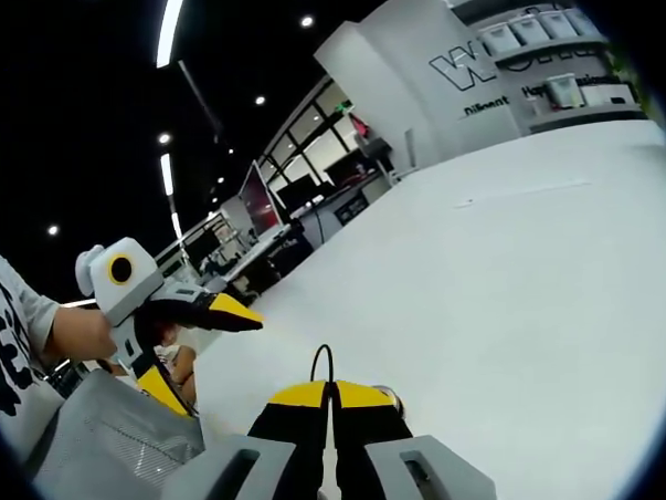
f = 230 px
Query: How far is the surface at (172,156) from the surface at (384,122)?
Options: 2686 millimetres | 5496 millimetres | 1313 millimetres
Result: 2686 millimetres
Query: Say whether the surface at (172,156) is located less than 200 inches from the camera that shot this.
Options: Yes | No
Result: Yes
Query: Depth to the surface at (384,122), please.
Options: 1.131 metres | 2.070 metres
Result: 2.070 metres
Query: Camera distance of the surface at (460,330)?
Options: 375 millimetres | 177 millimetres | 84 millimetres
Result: 177 millimetres
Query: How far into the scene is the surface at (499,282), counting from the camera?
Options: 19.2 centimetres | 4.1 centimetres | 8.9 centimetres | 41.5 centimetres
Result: 19.2 centimetres
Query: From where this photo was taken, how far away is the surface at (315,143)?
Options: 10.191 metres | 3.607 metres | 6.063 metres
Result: 3.607 metres
